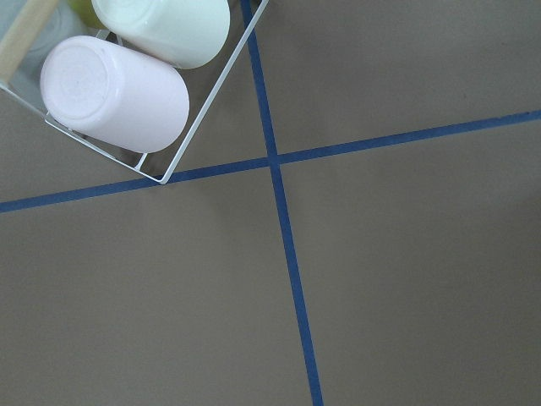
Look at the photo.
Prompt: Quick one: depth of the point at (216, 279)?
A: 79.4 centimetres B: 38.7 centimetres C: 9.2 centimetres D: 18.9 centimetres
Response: B

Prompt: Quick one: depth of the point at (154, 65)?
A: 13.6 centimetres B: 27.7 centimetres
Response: B

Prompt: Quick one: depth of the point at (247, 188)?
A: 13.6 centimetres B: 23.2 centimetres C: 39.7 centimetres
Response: C

